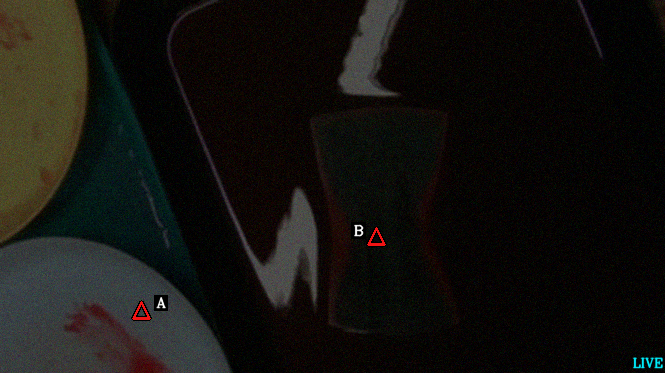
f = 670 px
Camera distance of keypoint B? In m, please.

0.295

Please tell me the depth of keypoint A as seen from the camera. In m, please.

0.303

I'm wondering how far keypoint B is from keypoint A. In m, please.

0.114

